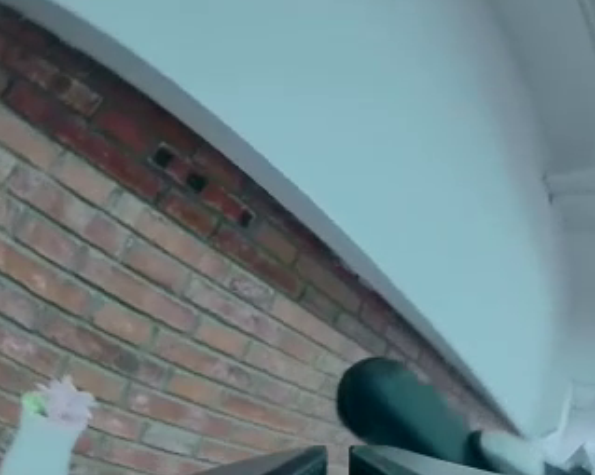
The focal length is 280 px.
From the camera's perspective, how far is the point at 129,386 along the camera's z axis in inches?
16.99

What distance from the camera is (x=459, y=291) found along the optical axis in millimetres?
774

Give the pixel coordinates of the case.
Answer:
(394, 399)

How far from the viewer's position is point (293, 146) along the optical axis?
1.630 feet

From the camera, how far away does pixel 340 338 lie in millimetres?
691

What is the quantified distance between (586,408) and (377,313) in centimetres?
361.9

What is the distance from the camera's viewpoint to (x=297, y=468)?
0.240 ft

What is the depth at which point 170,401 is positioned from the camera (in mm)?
463

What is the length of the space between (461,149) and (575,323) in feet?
8.649

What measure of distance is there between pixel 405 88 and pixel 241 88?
451mm

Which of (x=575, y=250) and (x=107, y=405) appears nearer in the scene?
(x=107, y=405)

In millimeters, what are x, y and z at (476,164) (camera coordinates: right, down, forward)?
(604, -280, 883)

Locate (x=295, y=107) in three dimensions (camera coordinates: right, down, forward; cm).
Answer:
(-0.6, -23.3, 50.6)

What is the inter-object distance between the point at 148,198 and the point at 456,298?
2.716ft

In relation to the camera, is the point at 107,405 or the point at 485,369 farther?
the point at 485,369

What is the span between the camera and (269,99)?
18.90 inches

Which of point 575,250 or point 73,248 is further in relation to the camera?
point 575,250

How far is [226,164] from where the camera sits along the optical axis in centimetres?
58.0
